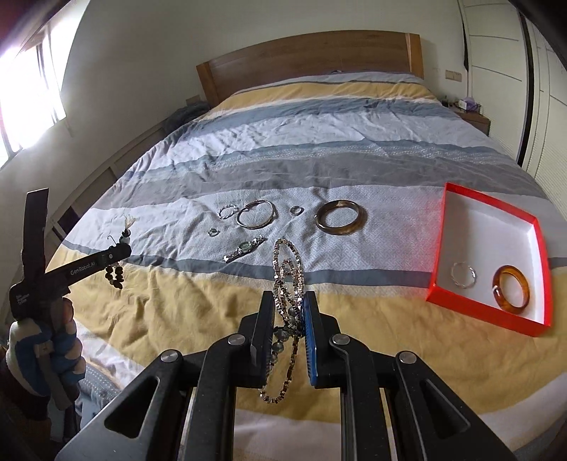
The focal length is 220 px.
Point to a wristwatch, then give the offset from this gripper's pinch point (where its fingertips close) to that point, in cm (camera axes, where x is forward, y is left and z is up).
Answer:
(245, 247), offset (20.8, 6.9, 2.7)

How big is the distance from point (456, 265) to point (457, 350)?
0.119m

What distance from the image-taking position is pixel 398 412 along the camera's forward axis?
4.7 centimetres

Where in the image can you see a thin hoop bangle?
(257, 217)

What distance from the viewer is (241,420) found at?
0.540 ft

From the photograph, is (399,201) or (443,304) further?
(399,201)

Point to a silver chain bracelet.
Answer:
(287, 273)

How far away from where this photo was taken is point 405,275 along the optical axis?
0.244 metres

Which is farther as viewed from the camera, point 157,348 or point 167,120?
point 167,120

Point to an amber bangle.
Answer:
(512,289)

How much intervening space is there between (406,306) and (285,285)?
6.86 inches

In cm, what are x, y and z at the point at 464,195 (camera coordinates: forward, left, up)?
(27.5, -29.7, 7.7)

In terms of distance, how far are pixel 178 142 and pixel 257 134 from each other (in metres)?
0.594

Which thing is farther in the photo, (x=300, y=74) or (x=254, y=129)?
(x=300, y=74)

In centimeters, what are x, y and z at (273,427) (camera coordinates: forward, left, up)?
(15.6, 1.5, -18.2)

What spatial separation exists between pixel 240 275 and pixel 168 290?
0.122 metres

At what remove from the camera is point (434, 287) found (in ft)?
0.637

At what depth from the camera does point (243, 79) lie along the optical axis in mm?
1427

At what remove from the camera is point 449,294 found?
0.601 feet

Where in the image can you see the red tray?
(486, 305)

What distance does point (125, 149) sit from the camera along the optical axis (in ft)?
4.222

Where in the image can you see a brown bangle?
(341, 217)

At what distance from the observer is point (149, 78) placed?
127.2 centimetres
